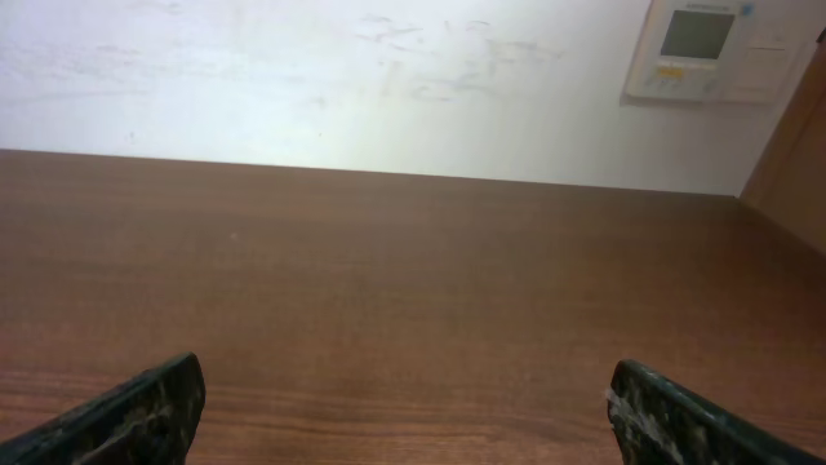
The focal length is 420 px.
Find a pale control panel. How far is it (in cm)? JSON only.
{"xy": [716, 48], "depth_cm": 53.8}
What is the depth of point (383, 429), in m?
0.27
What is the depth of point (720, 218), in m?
0.59
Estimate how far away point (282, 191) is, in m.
0.55
